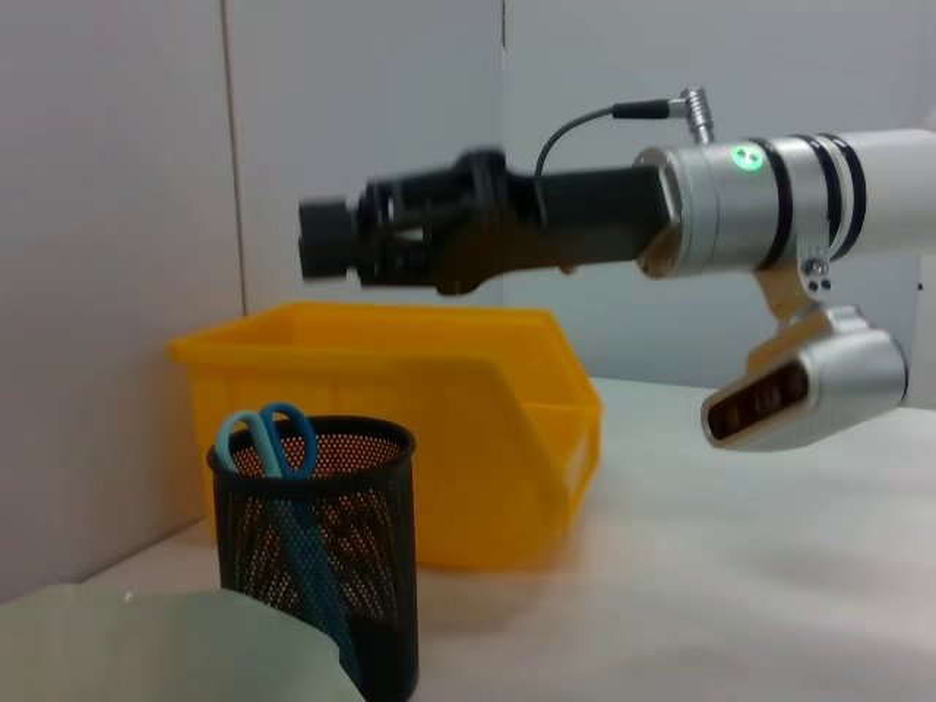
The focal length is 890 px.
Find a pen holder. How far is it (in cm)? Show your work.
Position in the image: (319, 547)
Opposite edges: (220, 561), (414, 558)
Size in the image = √((414 − 220)² + (561 − 558)²) = 194 px
True size ≈ 7.5 cm
Depth = focal length × true size / size in the image = 890 × 7.5 / 194 = 34.4 cm
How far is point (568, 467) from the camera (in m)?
0.472
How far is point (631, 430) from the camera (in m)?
0.700
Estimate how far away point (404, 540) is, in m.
0.352
